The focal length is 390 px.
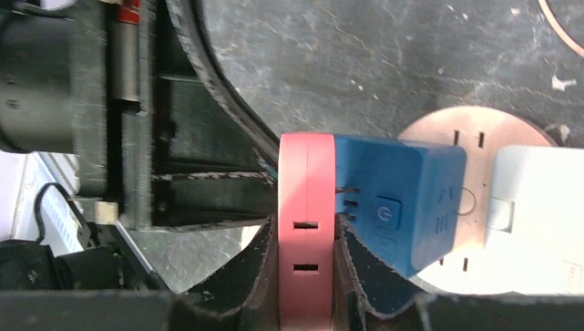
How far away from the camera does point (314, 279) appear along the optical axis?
113 millimetres

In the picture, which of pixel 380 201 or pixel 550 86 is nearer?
pixel 380 201

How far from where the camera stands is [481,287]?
19.6 cm

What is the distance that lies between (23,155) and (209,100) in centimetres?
64.1

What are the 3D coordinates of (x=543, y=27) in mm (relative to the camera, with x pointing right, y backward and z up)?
(132, -201, 72)

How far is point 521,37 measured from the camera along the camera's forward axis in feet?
0.681

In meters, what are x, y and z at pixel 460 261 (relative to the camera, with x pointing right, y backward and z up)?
(0.089, -0.202, -0.051)

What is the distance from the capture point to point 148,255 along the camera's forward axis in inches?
17.69

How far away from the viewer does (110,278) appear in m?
0.445

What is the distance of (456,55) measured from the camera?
0.229 meters

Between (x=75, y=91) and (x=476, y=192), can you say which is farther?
(x=476, y=192)

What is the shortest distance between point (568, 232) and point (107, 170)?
17.9cm

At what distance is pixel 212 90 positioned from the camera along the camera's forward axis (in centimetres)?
15.4

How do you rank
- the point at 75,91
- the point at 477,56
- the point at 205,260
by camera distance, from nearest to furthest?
the point at 75,91 → the point at 477,56 → the point at 205,260

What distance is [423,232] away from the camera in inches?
6.52

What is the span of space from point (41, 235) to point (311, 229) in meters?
0.664

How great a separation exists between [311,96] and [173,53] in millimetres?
156
